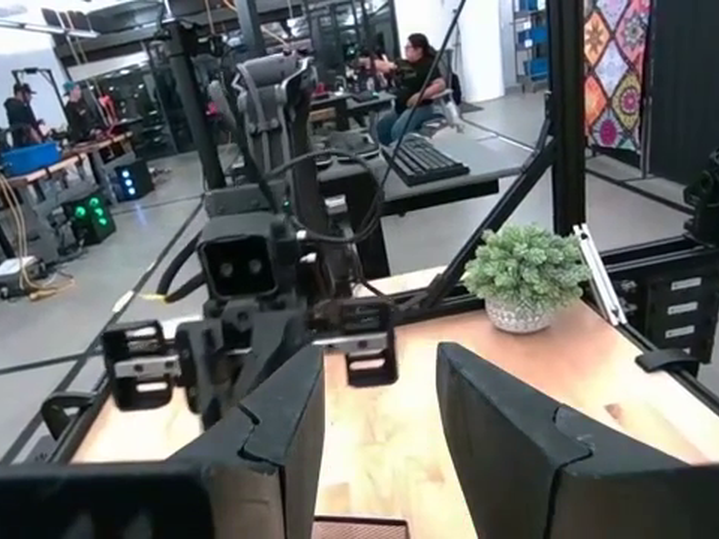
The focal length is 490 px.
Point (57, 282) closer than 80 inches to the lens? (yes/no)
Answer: no
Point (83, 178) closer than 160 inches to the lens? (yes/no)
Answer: no
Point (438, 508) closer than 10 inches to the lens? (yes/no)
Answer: no
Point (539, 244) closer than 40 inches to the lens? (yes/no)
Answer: yes
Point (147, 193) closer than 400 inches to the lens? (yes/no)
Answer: yes
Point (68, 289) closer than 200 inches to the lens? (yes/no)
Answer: yes
